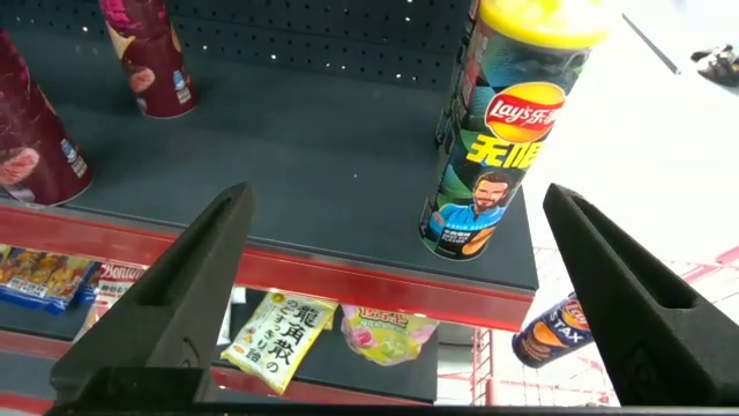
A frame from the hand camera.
What is the distance between the camera and point (x=458, y=28)?
(A) 6.1 inches (B) 3.6 inches (C) 17.9 inches (D) 10.5 inches
(C) 17.9 inches

Find the distance between point (x=191, y=383) and the camera.
(A) 1.3 inches (B) 2.4 inches
(B) 2.4 inches

Which one's nearer, point (x=373, y=95) or point (x=142, y=247)?
(A) point (x=142, y=247) (B) point (x=373, y=95)
(A) point (x=142, y=247)

Point (x=290, y=157) and point (x=431, y=101): which of them is farther from the lens?
(A) point (x=431, y=101) (B) point (x=290, y=157)
(A) point (x=431, y=101)

